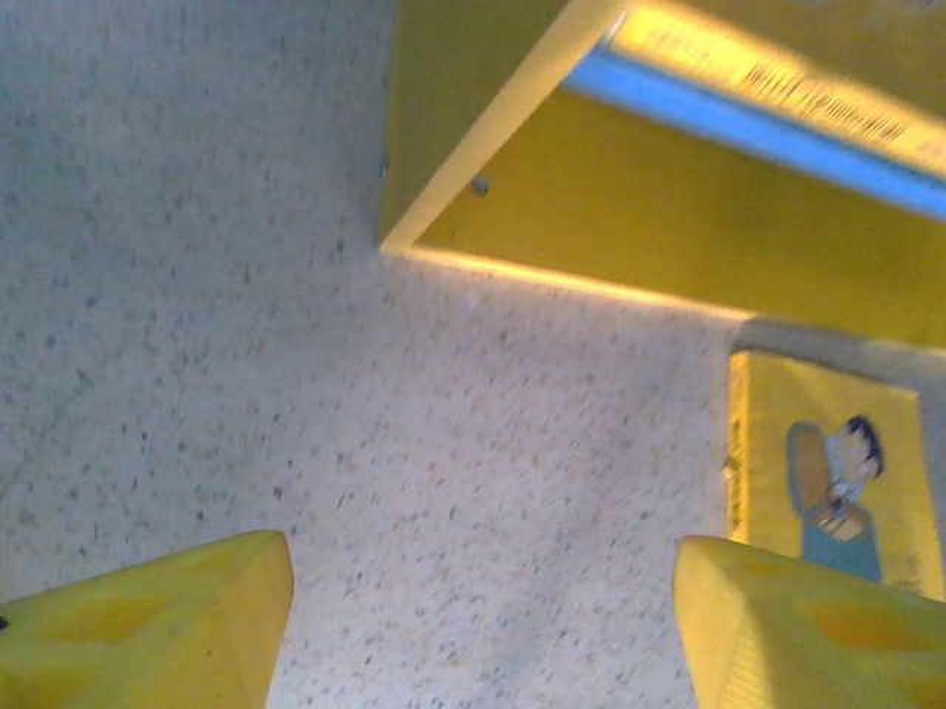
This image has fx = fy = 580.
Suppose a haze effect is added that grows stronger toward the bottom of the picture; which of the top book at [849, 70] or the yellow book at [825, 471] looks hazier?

The yellow book

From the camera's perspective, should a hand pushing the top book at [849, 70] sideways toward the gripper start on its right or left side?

Right

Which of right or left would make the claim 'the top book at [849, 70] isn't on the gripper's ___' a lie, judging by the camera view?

Right

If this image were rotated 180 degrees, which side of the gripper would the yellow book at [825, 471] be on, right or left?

Left

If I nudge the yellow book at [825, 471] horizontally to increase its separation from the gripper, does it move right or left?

Right

